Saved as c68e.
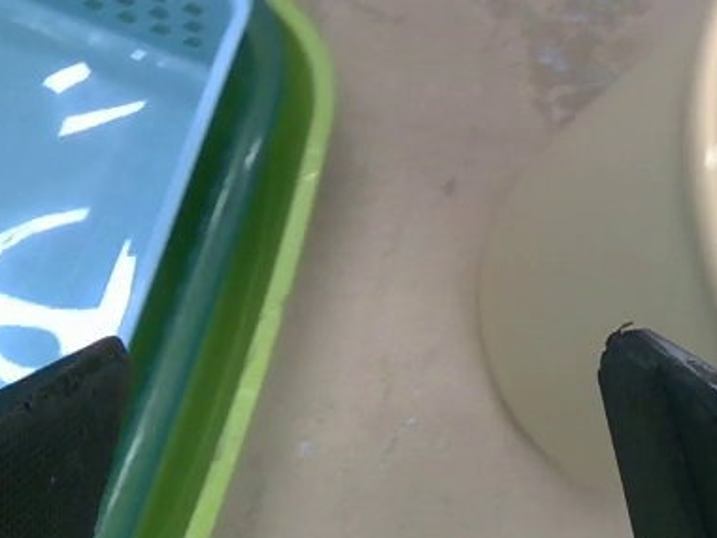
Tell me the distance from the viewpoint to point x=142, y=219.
14.5 in
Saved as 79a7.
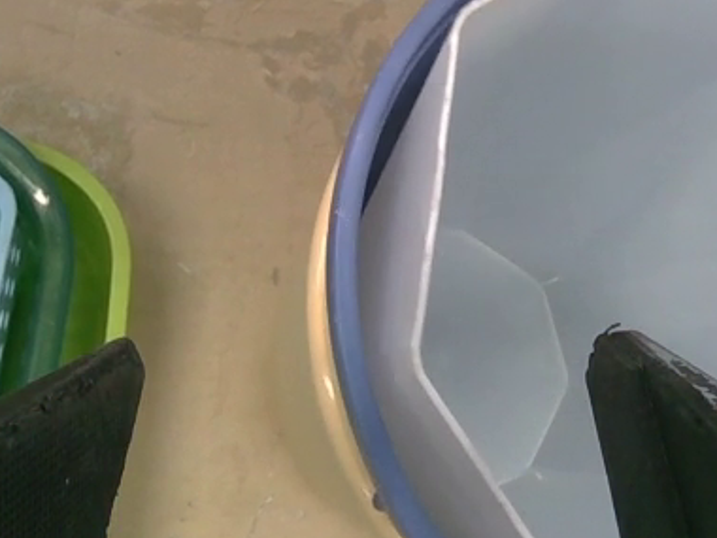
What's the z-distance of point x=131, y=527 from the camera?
17.8 in
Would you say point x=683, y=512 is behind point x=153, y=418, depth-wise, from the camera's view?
No
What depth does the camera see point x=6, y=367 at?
14.2 in
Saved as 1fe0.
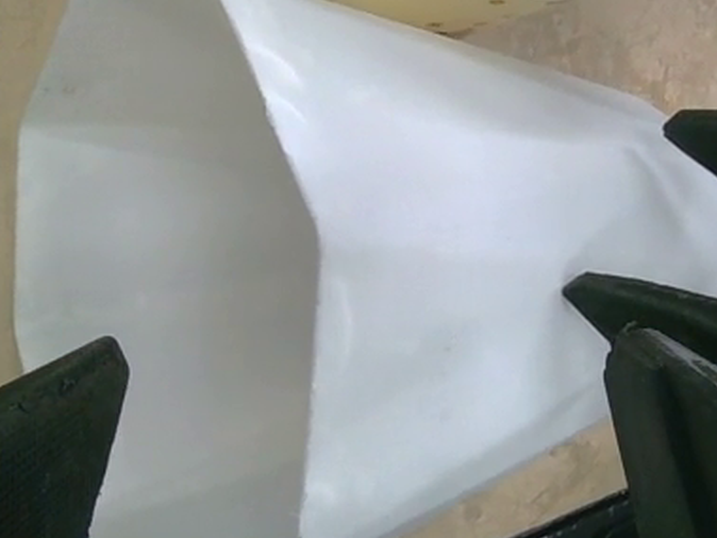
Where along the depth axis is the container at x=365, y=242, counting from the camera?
8.3 in
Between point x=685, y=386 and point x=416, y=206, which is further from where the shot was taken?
Point x=416, y=206
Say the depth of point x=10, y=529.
4.3 in
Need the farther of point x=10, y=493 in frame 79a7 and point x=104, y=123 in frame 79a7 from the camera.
Point x=104, y=123 in frame 79a7
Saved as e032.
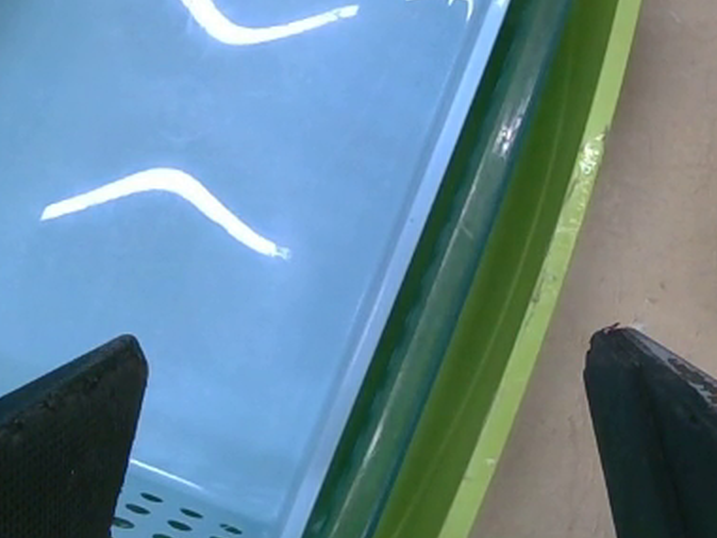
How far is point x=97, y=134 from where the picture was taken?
12.8 in
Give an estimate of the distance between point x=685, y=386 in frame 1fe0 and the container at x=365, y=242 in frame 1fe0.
4.4 in
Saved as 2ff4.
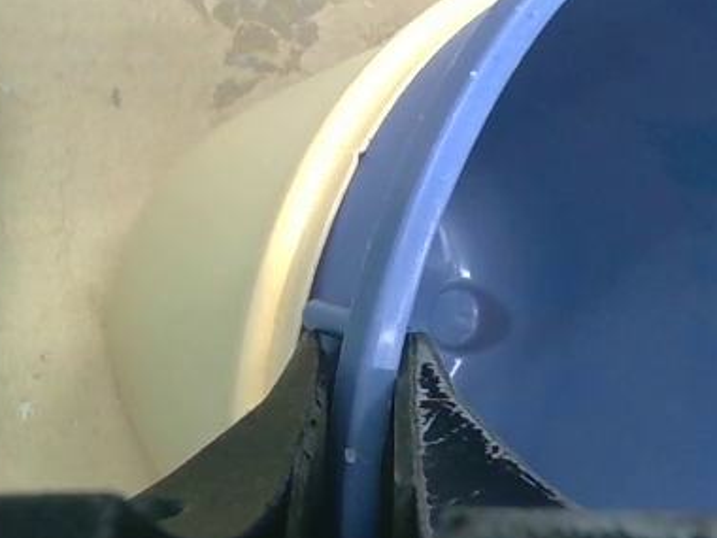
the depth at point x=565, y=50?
8.6 in
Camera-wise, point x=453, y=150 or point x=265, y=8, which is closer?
Point x=453, y=150
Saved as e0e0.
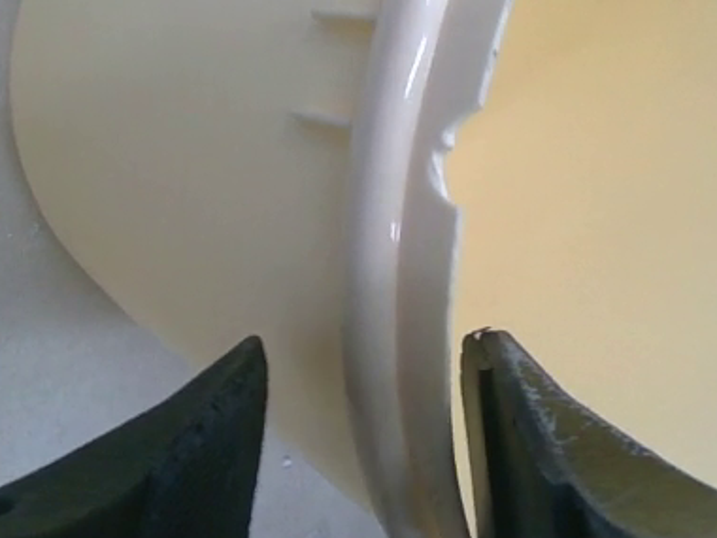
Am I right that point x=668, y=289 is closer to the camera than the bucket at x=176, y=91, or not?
No
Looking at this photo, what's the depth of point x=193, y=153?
6.7 in
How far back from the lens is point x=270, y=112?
5.7 in
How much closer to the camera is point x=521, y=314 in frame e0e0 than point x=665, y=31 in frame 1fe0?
13.7 in
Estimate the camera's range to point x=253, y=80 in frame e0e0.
5.8 in
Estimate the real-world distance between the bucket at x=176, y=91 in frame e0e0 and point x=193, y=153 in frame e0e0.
0.6 in
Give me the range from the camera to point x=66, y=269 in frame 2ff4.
15.4 in
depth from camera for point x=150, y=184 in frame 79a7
19.2 in
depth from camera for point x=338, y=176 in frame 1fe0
8.2 in
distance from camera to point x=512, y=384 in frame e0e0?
4.5 in
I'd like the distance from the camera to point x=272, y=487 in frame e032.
12.1 in
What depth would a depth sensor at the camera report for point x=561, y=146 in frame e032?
11.0 in
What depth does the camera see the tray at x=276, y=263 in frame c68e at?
13.4 in
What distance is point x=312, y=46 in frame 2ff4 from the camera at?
19.3 in
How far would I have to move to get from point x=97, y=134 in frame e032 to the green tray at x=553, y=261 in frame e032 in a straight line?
7.3 in
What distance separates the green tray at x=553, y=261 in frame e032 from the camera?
10.4 in
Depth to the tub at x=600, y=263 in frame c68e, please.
11.0 in
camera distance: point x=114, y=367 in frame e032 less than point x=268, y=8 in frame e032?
Yes
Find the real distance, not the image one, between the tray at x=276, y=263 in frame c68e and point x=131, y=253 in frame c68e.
2.8 in
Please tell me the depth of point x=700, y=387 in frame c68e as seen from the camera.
4.3 in
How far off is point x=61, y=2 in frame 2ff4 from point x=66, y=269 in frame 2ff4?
5.4 in
